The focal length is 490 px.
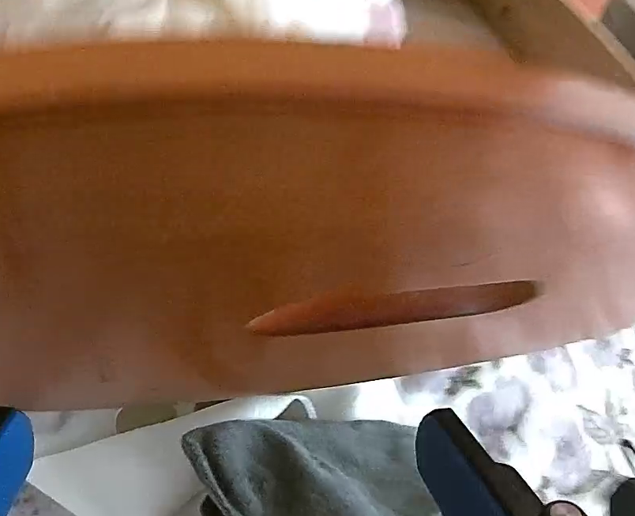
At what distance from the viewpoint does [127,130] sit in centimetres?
6.5

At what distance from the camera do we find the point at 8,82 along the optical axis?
0.056m

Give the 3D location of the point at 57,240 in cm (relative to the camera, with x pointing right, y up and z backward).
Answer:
(-4.8, 0.4, -8.1)

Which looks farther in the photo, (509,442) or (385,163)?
(509,442)

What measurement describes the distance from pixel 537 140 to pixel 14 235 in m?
0.104

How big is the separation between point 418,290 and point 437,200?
4.3cm

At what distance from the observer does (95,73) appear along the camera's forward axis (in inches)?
2.35

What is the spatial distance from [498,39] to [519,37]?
0.052 ft

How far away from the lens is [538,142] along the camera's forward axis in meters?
0.092

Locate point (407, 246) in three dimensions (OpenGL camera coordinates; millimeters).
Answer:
(22, 3, -116)

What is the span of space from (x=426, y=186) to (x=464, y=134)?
15 millimetres

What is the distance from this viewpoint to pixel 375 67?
7.5cm

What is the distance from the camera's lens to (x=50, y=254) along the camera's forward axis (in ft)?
0.276

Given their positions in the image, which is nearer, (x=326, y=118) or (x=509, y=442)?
(x=326, y=118)

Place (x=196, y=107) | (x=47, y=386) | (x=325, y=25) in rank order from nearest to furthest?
1. (x=196, y=107)
2. (x=47, y=386)
3. (x=325, y=25)

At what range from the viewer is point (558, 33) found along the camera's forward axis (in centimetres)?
26.7

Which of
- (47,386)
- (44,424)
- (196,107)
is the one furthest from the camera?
(44,424)

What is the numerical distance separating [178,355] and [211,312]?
0.103 feet

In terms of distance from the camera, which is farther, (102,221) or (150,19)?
(150,19)

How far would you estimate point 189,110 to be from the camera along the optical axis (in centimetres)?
6.6

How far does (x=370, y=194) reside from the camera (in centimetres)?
9.4

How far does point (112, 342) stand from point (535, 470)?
0.351m

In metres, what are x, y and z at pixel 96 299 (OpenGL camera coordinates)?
(-0.050, -0.009, -0.103)
